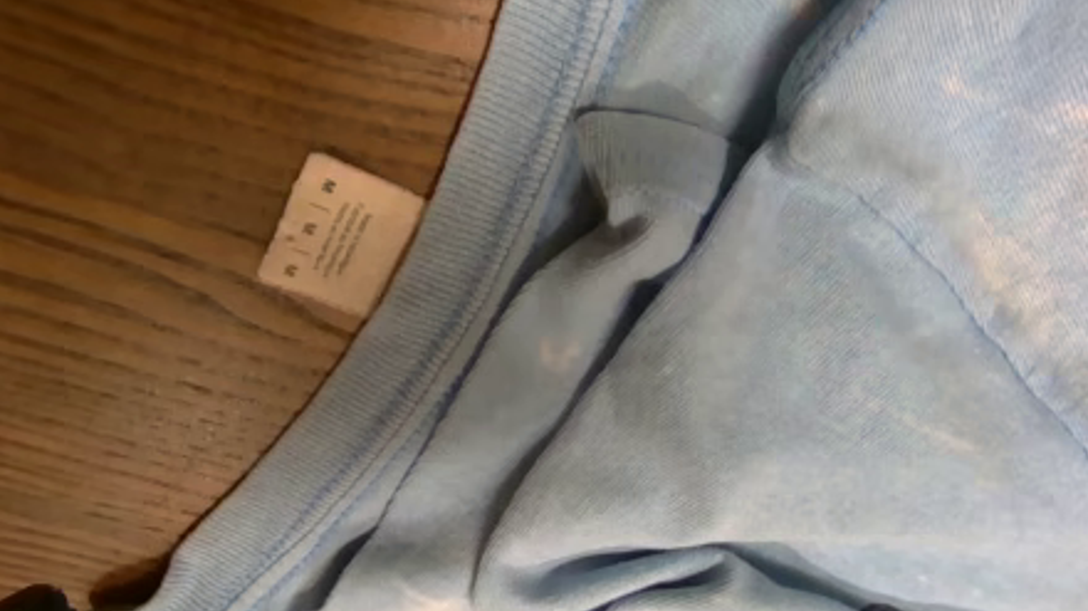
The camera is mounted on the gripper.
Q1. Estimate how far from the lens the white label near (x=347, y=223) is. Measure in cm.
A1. Approximately 14.7 centimeters.

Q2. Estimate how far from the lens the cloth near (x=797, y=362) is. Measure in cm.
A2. Approximately 14.5 centimeters.

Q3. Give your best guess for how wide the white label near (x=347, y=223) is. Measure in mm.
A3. Approximately 23 millimeters.

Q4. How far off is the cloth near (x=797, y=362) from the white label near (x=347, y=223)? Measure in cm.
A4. Approximately 8.6 centimeters.

